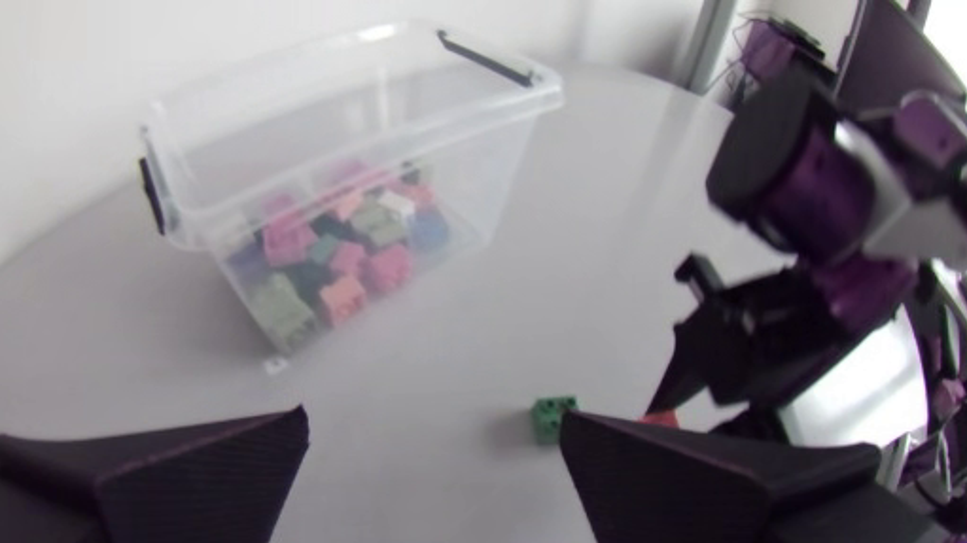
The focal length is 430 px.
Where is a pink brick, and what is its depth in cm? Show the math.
Position in the image: (388, 265)
Edge pixels: (367, 280), (410, 259)
Size in the image = √((410 - 367)² + (280 - 259)²) = 48 px
Actual size ≈ 3.9 cm
Distance = focal length × actual size / size in the image = 430 × 3.9 / 48 = 34.9 cm
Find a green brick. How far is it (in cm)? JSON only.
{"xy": [549, 409], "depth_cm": 29.4}
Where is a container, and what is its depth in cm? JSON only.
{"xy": [330, 161], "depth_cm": 20.1}
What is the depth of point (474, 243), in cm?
40.1
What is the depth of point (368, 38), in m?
0.33
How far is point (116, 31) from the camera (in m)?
0.32
